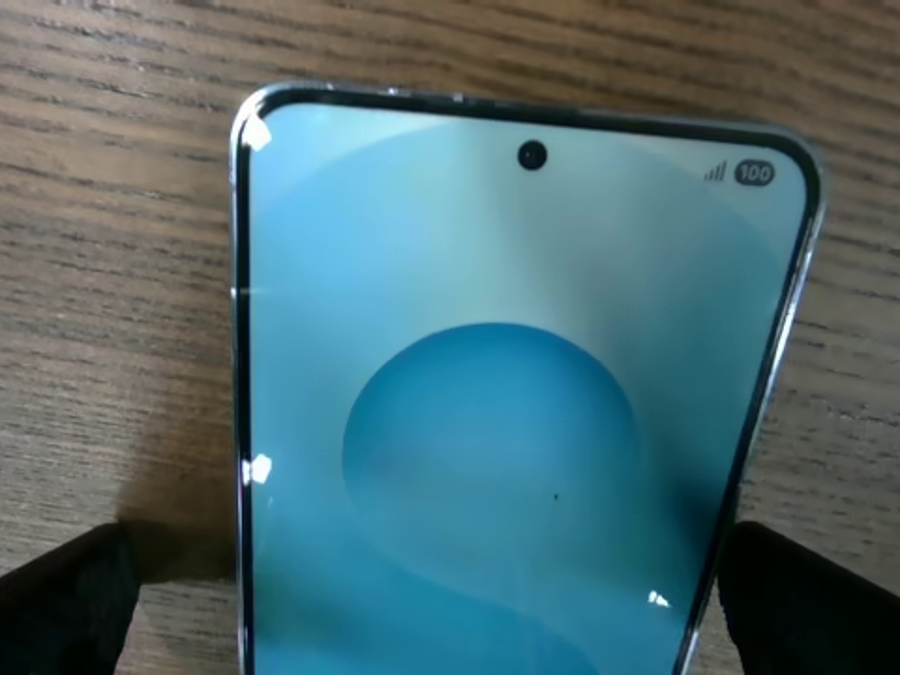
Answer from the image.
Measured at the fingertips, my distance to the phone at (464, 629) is 1.3 centimetres.
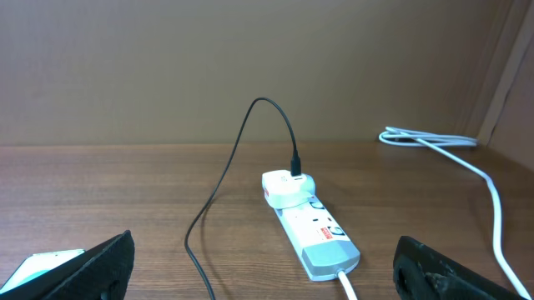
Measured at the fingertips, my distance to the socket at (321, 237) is 24.6 centimetres.
